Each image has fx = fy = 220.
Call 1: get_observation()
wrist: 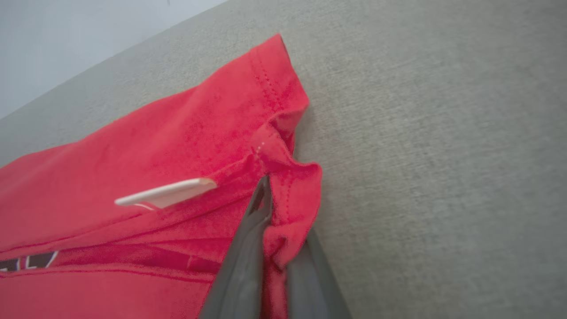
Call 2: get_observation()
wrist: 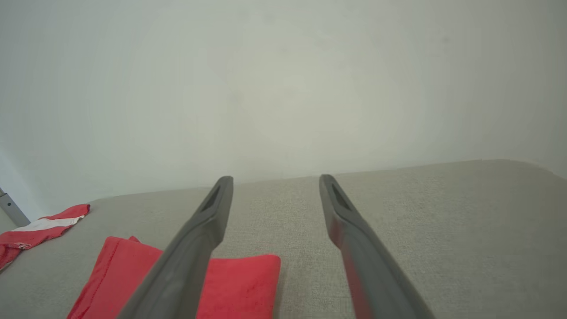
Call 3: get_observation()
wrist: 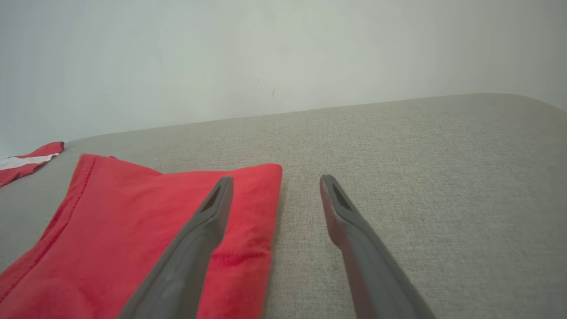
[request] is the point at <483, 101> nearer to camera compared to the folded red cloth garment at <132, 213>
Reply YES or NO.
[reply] NO.
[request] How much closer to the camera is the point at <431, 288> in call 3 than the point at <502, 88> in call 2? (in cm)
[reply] 29.6 cm.
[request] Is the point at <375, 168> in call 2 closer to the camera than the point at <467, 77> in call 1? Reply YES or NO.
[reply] NO.
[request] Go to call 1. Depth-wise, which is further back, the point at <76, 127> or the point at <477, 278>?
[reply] The point at <76, 127>.
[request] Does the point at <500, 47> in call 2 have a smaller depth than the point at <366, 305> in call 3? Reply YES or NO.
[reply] NO.
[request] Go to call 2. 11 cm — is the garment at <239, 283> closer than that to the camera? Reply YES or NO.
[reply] NO.
